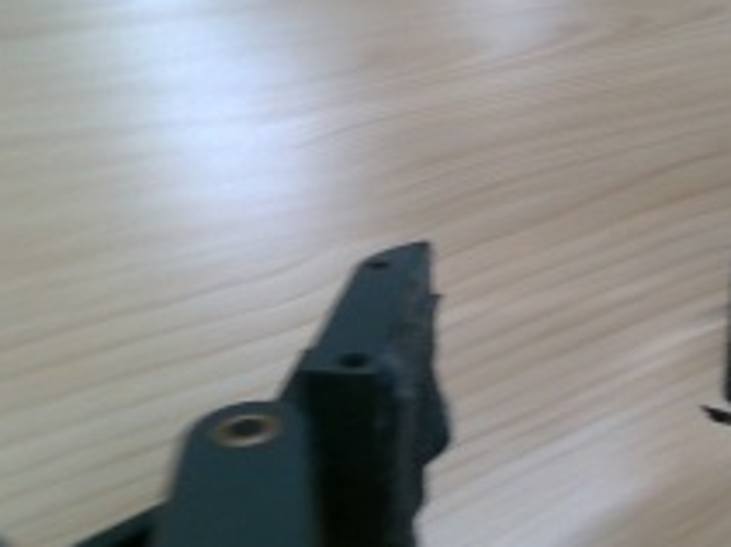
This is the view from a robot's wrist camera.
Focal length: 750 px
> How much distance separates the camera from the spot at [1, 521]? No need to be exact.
147 mm.
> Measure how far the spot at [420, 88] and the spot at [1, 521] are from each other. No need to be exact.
181 mm.
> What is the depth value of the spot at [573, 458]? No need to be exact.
157 mm.
